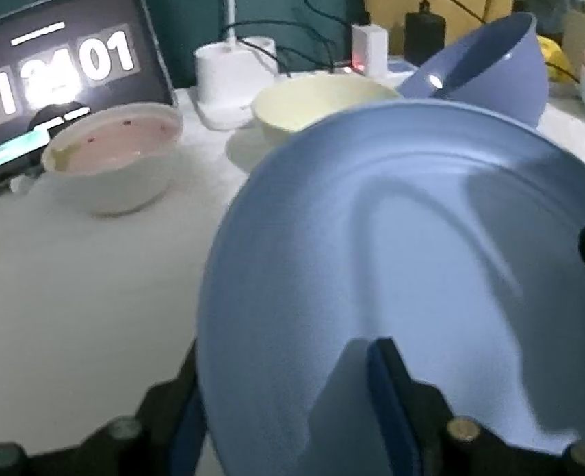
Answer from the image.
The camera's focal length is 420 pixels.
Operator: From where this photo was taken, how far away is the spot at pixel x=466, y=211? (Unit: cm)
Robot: 15.8 cm
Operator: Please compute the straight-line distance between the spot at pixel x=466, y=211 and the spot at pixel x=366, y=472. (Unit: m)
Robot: 0.106 m
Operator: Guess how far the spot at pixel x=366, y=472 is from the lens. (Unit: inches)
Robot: 4.0 in
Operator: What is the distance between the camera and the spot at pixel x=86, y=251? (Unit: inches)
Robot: 11.4 in
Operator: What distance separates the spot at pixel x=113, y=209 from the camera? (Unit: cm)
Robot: 30.8 cm
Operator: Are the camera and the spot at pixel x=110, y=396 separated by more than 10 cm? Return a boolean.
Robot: True
